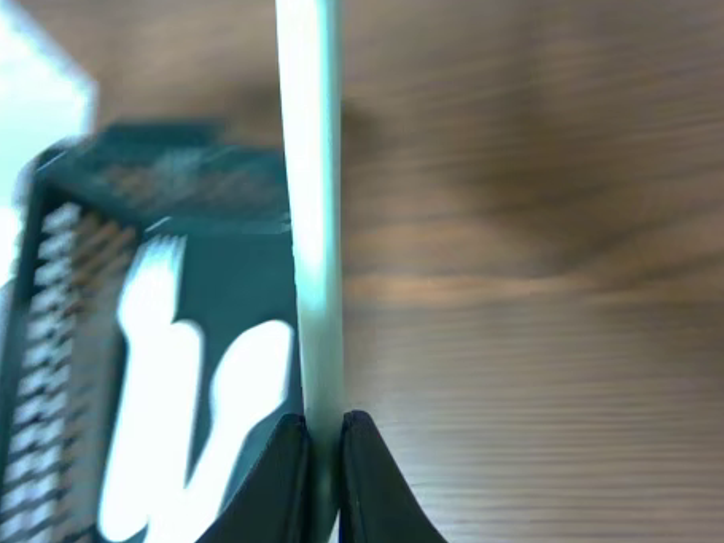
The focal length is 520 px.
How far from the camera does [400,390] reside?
0.879 feet

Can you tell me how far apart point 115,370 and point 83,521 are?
79 millimetres

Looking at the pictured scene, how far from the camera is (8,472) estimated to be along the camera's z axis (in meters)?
0.219

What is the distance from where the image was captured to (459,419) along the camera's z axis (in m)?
0.263

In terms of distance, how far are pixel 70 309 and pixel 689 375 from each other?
0.999 feet

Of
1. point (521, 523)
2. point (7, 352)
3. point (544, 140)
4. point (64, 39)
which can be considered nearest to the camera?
point (7, 352)

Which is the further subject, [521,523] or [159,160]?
[521,523]

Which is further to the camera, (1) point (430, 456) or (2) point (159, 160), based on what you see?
(1) point (430, 456)

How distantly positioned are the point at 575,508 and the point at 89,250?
27.3 centimetres

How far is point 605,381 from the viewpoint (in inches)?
10.17

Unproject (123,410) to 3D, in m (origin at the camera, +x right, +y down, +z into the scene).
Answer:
(-0.129, 0.075, 0.271)

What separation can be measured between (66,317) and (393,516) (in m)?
0.244

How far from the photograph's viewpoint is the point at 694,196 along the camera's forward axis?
0.870ft

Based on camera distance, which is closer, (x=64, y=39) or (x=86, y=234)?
(x=86, y=234)

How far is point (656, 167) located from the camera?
269 mm

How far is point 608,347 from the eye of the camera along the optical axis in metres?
0.260

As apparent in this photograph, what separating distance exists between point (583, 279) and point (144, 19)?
301 mm

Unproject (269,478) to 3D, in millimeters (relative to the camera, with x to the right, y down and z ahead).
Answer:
(-13, 29, 71)

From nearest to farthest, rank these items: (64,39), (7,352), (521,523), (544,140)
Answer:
(7,352), (521,523), (544,140), (64,39)

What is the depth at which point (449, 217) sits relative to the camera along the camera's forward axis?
27.7cm

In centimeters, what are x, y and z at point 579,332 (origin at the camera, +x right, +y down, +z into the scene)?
(10.6, 3.0, 26.2)

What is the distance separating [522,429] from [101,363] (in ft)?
0.730

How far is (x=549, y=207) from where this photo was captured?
272 millimetres
